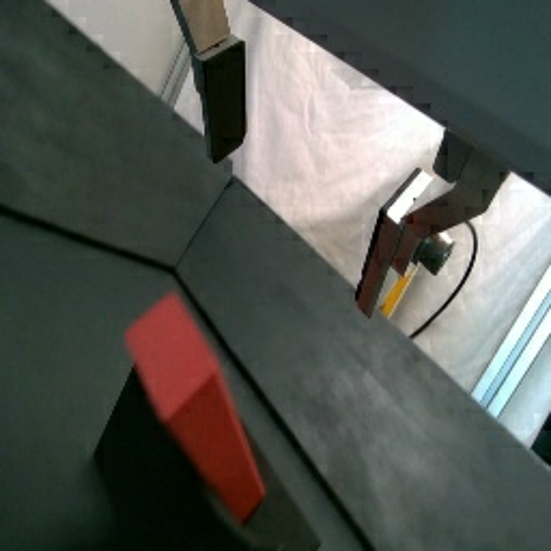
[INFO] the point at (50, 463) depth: 0.195 m
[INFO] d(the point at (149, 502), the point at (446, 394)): 0.369 m
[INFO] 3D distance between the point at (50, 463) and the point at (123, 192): 0.328 m
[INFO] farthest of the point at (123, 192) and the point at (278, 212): The point at (278, 212)
